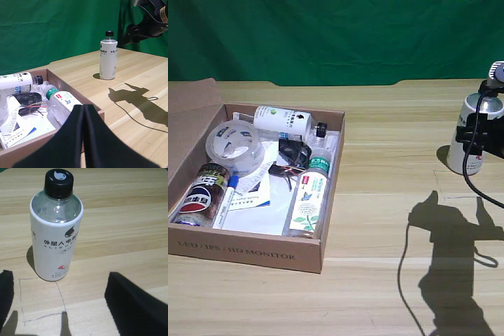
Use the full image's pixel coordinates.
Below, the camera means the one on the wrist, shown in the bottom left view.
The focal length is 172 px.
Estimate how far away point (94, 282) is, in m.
0.32
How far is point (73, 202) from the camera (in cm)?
20.1
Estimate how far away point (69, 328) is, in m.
0.27
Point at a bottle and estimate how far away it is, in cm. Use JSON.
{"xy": [56, 238], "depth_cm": 20.6}
